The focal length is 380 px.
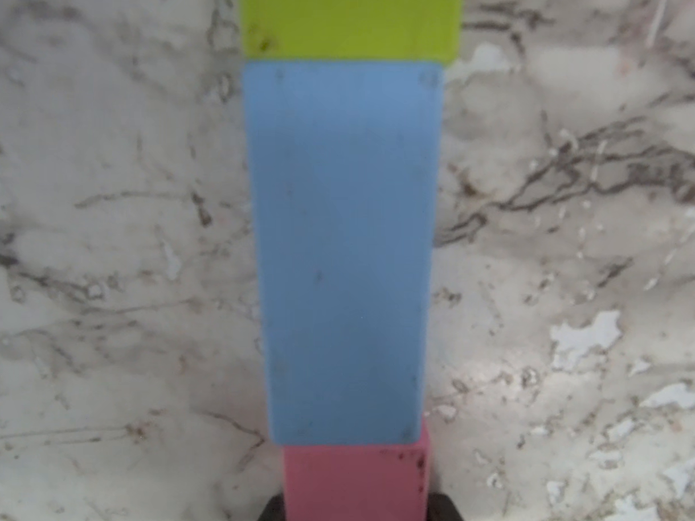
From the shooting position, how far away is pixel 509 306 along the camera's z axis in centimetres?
8.1

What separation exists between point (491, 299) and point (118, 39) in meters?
0.081

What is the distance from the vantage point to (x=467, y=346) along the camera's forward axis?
83 millimetres

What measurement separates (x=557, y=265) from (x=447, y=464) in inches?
2.03

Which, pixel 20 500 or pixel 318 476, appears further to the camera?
pixel 20 500

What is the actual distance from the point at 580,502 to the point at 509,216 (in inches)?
2.99

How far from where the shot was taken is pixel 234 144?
0.234 feet

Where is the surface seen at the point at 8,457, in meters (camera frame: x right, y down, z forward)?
(-0.080, 0.044, 0.089)

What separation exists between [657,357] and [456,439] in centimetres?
4.9

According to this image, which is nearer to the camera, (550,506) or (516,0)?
(516,0)

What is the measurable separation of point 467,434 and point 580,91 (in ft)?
0.233

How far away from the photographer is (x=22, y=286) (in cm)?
7.8

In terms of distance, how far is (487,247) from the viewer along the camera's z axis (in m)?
0.077

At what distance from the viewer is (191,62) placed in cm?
6.8

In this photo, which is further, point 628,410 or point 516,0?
point 628,410

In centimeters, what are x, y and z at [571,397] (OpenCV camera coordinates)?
(5.3, 3.0, 8.6)

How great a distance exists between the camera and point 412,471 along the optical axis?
6.9cm

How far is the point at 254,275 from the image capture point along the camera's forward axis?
0.255 feet

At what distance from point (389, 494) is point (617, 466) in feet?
0.210

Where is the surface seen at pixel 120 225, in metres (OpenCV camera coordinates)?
(-0.044, -0.006, 0.075)

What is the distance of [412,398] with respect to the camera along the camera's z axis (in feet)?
0.216
